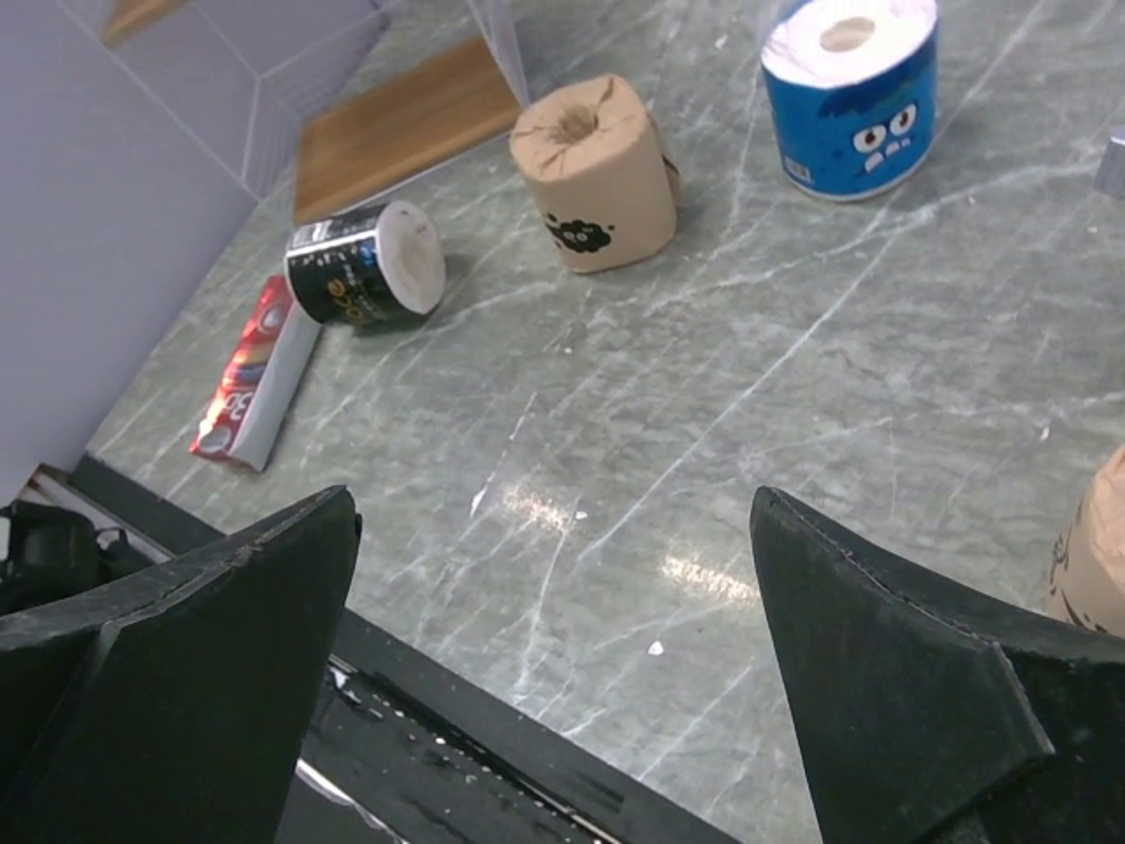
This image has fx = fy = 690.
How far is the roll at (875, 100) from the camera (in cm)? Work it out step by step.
True size: about 11.2 cm
Endpoints: (770, 100), (936, 100)
Apparent size = 936 - 770 = 166 px
Depth = focal length * true size / apparent size = 690 * 11.2 / 166 = 46.6 cm
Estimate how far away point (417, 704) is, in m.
0.472
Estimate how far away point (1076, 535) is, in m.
0.299
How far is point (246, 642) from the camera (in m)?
0.101
